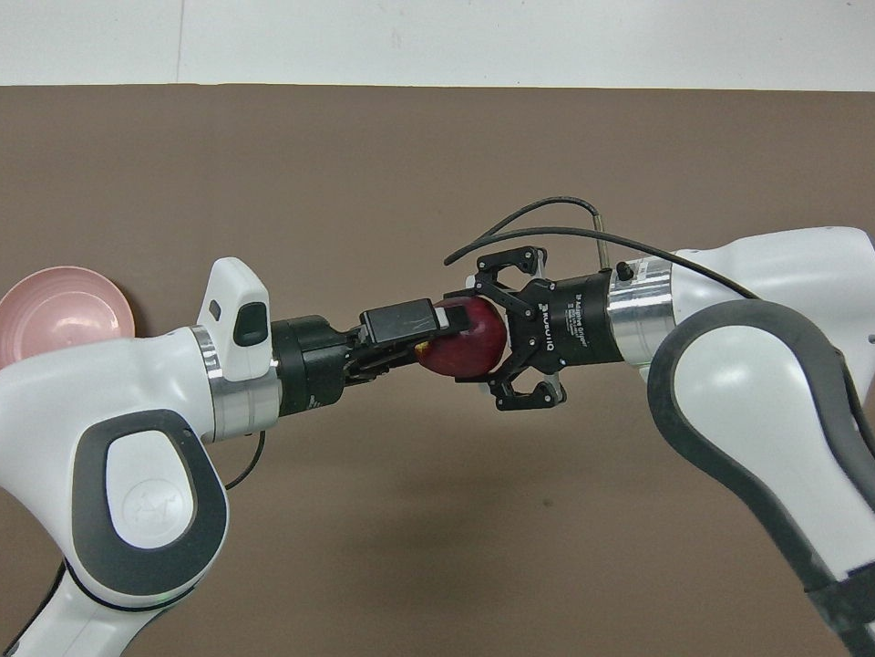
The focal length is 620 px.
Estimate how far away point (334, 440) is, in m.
0.858
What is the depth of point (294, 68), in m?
0.935
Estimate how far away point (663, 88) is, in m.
0.933
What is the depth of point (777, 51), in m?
0.947
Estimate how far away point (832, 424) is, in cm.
31.2
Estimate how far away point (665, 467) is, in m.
0.858
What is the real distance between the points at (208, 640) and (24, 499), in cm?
53.4
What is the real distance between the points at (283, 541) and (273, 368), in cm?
47.5
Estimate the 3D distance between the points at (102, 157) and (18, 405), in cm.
65.1
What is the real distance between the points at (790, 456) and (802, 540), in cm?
4.1
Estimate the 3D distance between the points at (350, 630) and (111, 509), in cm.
54.9
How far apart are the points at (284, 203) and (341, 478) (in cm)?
39.9
